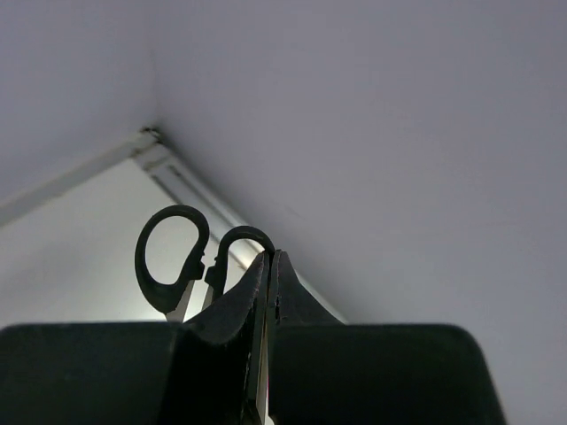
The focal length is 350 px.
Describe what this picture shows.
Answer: A dark gripper at the bottom of the view is next to a pair of scissors with black handles, with a blurry white surface and plain grey areas behind.
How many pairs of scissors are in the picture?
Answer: There is one pair of scissors.
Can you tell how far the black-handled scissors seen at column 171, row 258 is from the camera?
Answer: 42.9 cm or so.
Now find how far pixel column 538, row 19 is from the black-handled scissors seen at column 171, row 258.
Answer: I get 39.9 cm.
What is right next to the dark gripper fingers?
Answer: The black-handled scissors are right next to the gripper fingers.
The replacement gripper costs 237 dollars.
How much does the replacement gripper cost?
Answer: The replacement gripper costs 237 dollars.
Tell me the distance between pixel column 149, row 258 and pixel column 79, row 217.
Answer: I get 10.3 cm.
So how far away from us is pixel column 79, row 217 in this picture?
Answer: The camera is 42.9 cm from pixel column 79, row 217.
